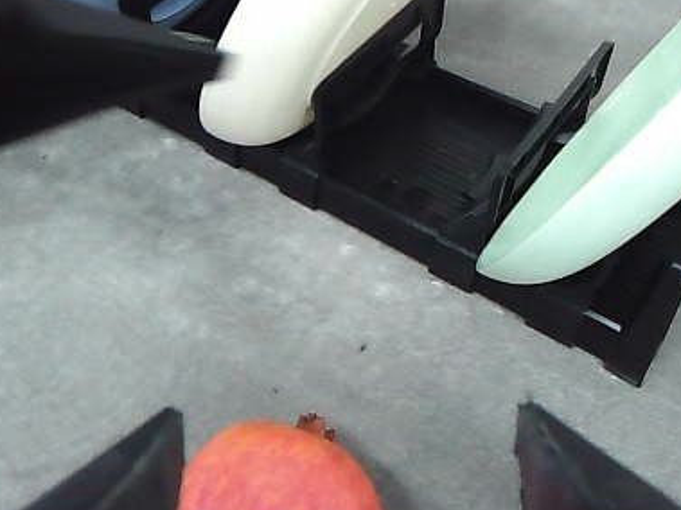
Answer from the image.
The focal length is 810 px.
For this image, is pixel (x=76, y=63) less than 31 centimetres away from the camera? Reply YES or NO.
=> YES
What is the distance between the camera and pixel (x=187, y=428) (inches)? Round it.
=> Approximately 13 inches
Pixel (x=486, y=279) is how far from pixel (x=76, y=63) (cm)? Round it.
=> Approximately 21 centimetres
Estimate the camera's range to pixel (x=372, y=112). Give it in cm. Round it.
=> Approximately 43 centimetres
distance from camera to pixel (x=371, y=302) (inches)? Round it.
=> Approximately 15 inches
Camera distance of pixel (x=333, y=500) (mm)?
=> Approximately 254 millimetres
